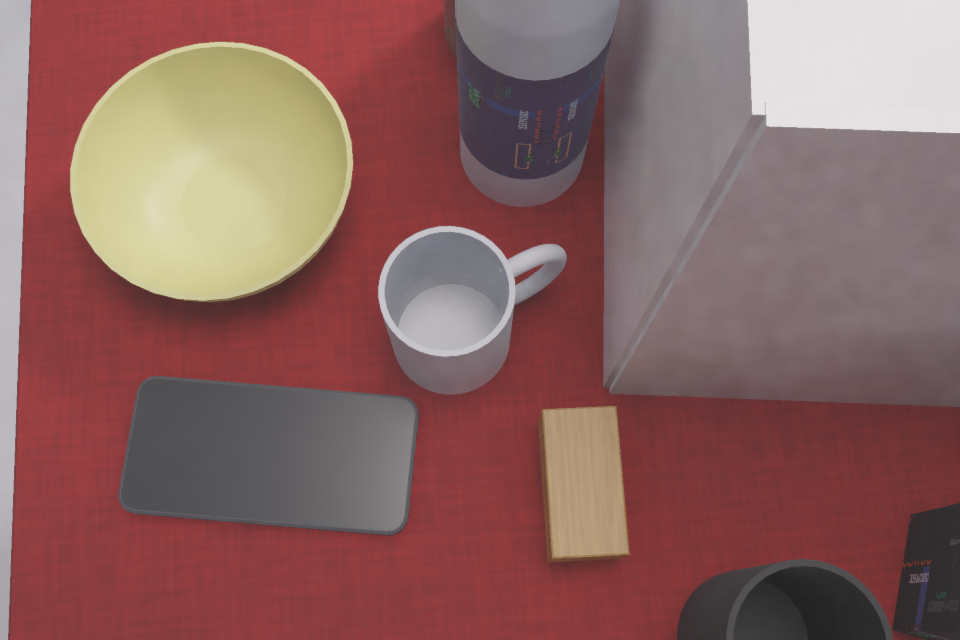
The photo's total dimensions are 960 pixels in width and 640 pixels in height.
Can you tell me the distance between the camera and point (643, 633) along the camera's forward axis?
543mm

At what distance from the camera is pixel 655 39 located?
0.436 metres

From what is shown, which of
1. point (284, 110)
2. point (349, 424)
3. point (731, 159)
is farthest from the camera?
point (284, 110)

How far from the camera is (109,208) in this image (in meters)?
0.579

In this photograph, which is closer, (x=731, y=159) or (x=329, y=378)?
(x=731, y=159)

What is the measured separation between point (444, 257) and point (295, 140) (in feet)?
0.433

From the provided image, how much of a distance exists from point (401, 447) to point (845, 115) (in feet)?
1.150

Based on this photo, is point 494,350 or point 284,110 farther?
point 284,110

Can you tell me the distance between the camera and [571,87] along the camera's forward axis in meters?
0.483

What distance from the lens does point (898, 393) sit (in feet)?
1.810

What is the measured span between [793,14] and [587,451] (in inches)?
11.82

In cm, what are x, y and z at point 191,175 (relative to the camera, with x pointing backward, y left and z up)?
(-61.3, 17.4, 8.7)

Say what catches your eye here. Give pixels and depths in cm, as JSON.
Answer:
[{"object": "bowl", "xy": [212, 172], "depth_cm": 61.4}, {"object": "phone", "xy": [270, 455], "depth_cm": 56.1}]

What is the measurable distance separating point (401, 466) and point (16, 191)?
985 millimetres

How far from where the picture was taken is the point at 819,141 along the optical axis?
272mm

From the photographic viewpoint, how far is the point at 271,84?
0.598m

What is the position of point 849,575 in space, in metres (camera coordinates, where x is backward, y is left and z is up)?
(-0.443, -0.161, -0.111)

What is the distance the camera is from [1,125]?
1355mm
